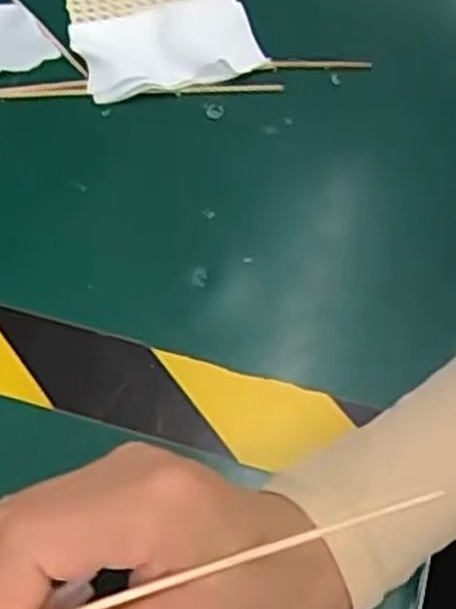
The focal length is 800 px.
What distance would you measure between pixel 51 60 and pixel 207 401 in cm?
21.3

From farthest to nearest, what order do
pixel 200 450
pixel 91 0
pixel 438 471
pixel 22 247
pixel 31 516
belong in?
pixel 91 0, pixel 22 247, pixel 200 450, pixel 438 471, pixel 31 516

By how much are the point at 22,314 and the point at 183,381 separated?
0.077m

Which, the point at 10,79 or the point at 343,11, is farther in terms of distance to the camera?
the point at 343,11

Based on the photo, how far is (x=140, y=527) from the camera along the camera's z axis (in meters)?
0.201

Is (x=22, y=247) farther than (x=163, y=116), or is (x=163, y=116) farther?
(x=163, y=116)

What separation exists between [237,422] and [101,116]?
18.1 centimetres

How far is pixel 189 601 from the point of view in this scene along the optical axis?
0.209m

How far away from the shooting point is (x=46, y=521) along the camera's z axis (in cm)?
19.5

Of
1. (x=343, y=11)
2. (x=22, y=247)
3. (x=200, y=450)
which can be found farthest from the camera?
(x=343, y=11)

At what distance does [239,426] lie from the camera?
319mm

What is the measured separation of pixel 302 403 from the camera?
1.058 ft

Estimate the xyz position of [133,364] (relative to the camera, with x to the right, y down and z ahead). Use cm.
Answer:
(-3.9, 2.5, 33.2)

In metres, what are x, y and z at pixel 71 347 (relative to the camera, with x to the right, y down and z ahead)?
(-0.065, 0.018, 0.334)

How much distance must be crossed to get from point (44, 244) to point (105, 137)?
0.227 ft

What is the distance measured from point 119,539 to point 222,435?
4.75 inches

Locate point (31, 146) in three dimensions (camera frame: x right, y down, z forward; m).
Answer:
(-0.096, -0.078, 0.397)

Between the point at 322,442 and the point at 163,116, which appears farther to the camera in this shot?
the point at 163,116

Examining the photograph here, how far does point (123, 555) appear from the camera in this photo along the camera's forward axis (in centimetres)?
20.1

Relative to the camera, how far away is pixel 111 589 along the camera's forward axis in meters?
0.208

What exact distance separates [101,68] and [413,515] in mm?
277

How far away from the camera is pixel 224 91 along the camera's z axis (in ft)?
1.360

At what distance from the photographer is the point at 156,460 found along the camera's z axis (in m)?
0.219
